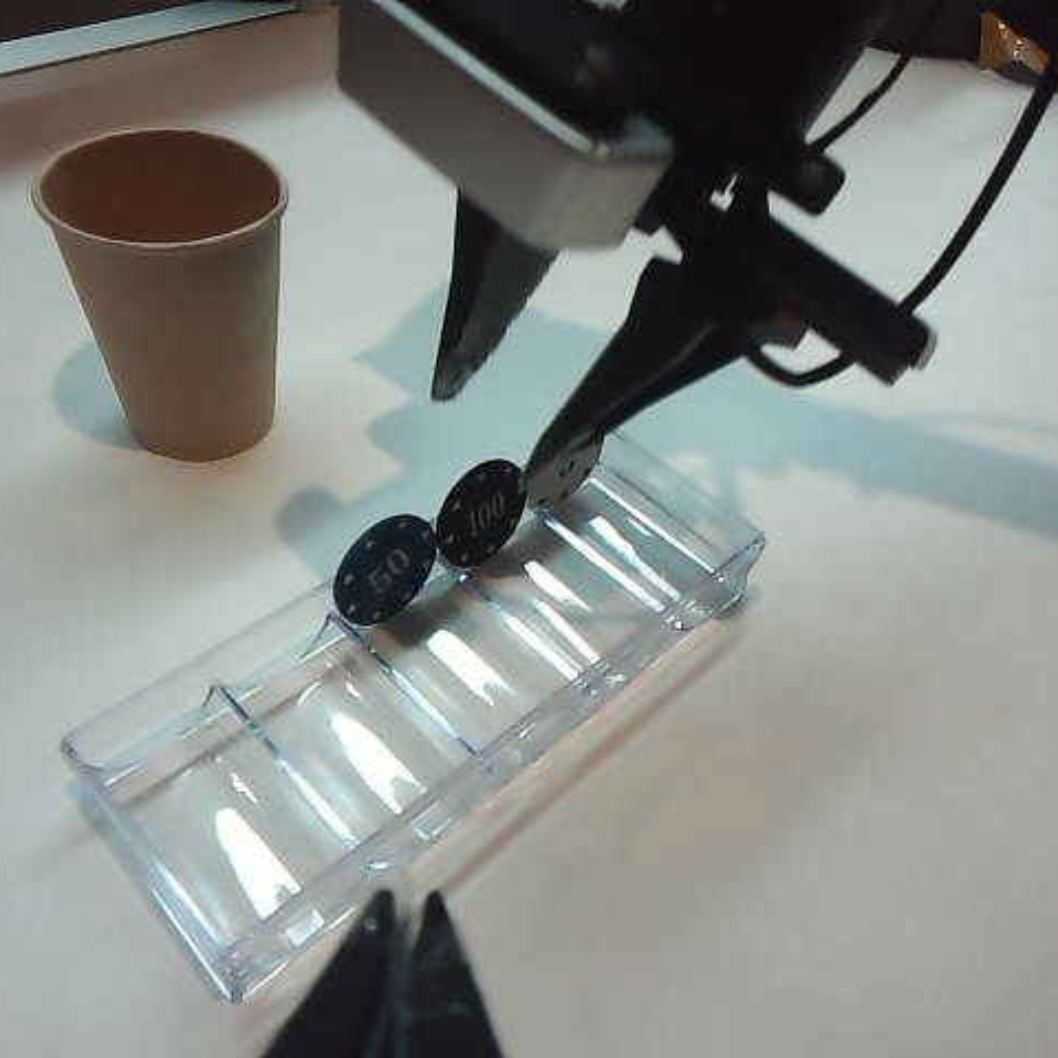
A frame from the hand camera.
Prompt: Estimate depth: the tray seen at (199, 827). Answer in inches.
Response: 10.3 in

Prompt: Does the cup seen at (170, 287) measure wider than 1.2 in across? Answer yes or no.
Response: yes

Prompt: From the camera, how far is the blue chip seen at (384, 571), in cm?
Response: 29.9 cm

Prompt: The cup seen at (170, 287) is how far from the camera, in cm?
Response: 29.5 cm

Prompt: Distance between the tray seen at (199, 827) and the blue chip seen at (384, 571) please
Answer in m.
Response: 0.087 m

